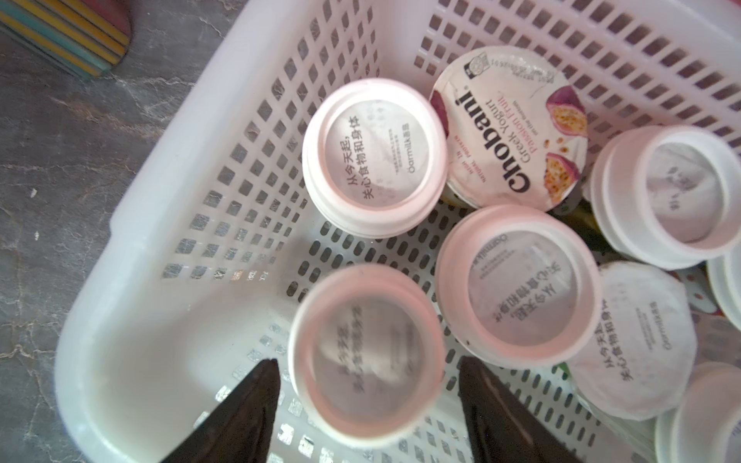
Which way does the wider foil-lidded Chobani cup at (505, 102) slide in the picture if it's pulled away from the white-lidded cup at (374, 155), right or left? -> right
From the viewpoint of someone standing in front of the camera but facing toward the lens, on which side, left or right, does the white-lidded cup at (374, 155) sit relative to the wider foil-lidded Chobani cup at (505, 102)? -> right
